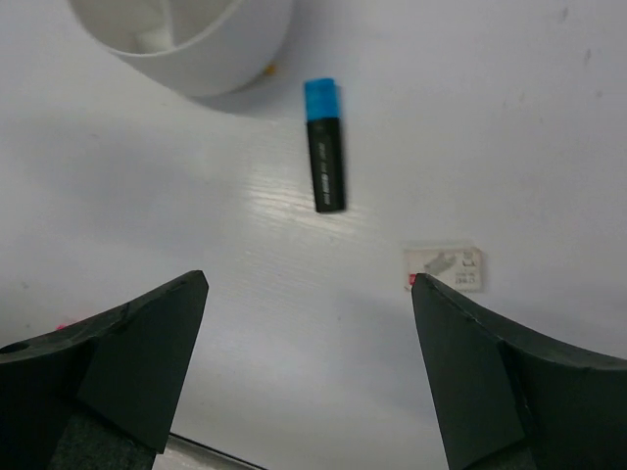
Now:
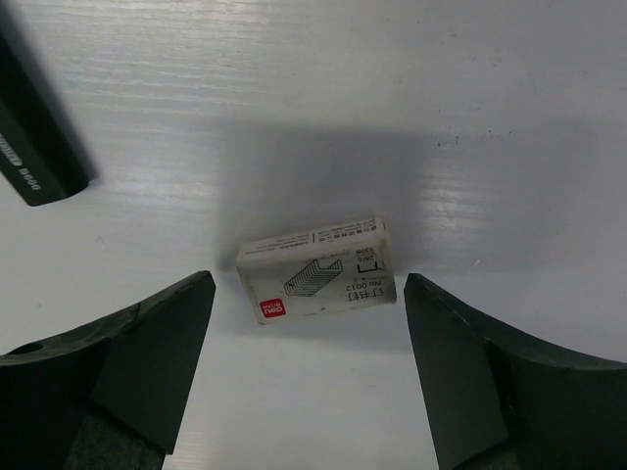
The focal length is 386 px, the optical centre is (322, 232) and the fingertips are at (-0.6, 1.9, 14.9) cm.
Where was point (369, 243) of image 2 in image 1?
[470, 250]
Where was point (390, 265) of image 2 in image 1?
[480, 264]
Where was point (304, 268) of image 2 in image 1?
[437, 257]
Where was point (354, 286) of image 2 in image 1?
[460, 274]
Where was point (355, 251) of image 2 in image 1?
[463, 252]
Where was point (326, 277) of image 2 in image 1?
[446, 265]
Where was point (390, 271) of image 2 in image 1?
[479, 268]
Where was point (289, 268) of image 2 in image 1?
[429, 256]
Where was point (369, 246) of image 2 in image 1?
[470, 251]
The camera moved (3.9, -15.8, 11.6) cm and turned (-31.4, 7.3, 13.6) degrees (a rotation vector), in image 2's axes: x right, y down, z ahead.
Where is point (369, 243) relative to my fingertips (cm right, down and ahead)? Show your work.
Same point in image 1: (470, 250)
Lens distortion: small
Corrected for the turn = (470, 250) rotated by (31.4, -7.3, -13.6) degrees = (407, -10)
Shift in y = -10 - 243 = -253 px
Pixels from centre = -10 - 232 = -242 px
Depth = (focal length * move down - pixels from centre * move ahead) / shift = (386 * (-15.8) - (-242) * 11.6) / (-253) = (-6098.8 - (-2807.2)) / (-253) = -3291.6 / (-253) = 13.0 cm
Right of the camera = (x - centre x) * depth / focal length = (369 - 322) * 13.0 / 386 = 1.6 cm
Down from the camera = (y - centre y) * depth / focal length = (243 - 232) * 13.0 / 386 = 0.4 cm
From the fingertips = (right, down, depth) - fingertips = (1.6, 0.4, 13.0) - (-0.6, 1.9, 14.9) = (2.2, -1.5, -1.9) cm
Would closing now pinch that exact spot? no
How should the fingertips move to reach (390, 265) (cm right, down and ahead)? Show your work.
Same point in image 1: (480, 264)
Lens distortion: small
Corrected for the turn = (480, 264) rotated by (31.4, -7.3, -13.6) degrees = (418, 5)
Shift in y = 5 - 265 = -260 px
Pixels from centre = 5 - 232 = -227 px
Depth = (focal length * move down - pixels from centre * move ahead) / shift = (386 * (-15.8) - (-227) * 11.6) / (-260) = (-6098.8 - (-2633.2)) / (-260) = -3465.6 / (-260) = 13.3 cm
Right of the camera = (x - centre x) * depth / focal length = (390 - 322) * 13.3 / 386 = 2.3 cm
Down from the camera = (y - centre y) * depth / focal length = (265 - 232) * 13.3 / 386 = 1.1 cm
From the fingertips = (right, down, depth) - fingertips = (2.3, 1.1, 13.3) - (-0.6, 1.9, 14.9) = (2.9, -0.8, -1.6) cm
Would closing now pinch that exact spot? maybe
